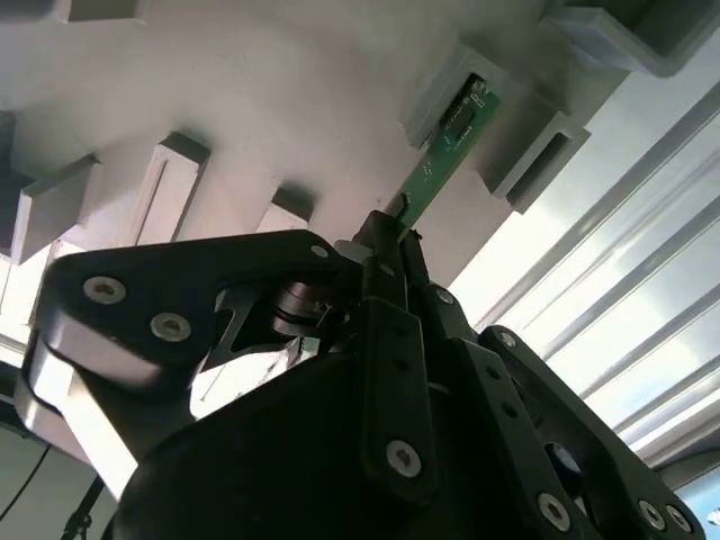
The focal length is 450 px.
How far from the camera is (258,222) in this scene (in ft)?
0.631

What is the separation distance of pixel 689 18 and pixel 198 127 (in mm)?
161

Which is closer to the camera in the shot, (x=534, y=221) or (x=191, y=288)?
(x=191, y=288)

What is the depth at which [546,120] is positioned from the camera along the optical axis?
165 millimetres

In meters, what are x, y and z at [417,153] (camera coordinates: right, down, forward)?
(0.023, -0.044, 0.175)

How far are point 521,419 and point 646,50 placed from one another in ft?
0.354

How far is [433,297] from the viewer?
0.129 meters

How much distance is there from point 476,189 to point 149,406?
14.9 centimetres

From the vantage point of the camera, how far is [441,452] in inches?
3.09

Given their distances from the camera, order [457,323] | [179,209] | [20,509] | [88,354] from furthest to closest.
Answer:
[20,509], [179,209], [457,323], [88,354]

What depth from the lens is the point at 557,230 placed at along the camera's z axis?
19.9cm

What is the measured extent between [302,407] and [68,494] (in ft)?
6.055

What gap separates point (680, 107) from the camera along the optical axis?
0.170m

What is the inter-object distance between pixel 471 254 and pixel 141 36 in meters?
0.156

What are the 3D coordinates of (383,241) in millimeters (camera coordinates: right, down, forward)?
(8, -8, 142)

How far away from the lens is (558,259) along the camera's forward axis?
207 mm

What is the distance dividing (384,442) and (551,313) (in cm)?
18.4

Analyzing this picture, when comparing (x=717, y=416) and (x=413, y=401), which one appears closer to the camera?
(x=413, y=401)

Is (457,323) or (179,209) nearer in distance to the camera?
(457,323)

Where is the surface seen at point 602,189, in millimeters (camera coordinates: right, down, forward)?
(104, -33, 188)

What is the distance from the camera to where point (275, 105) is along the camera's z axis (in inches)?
6.58

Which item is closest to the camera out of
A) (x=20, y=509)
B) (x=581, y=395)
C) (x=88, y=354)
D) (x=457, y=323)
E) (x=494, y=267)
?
(x=88, y=354)

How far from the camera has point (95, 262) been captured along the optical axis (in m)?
0.079
